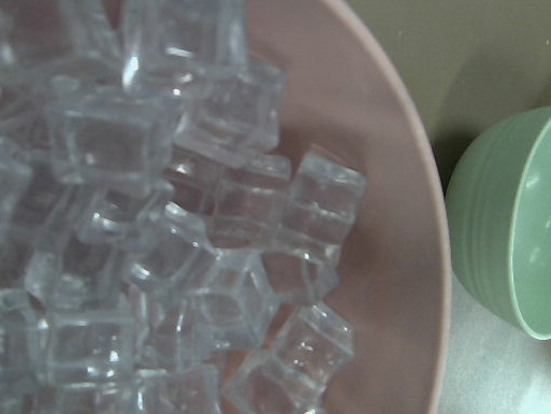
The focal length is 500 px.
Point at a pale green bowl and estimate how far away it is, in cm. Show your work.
Location: (499, 187)
Edges: (498, 124), (498, 314)
Size in pixels = 314 - 124 = 190 px
Real size ≈ 10.5 cm
Depth = focal length × real size / size in pixels = 500 × 10.5 / 190 = 27.6 cm
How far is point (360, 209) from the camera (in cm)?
14.6
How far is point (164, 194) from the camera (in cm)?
13.0
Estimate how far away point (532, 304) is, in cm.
30.6
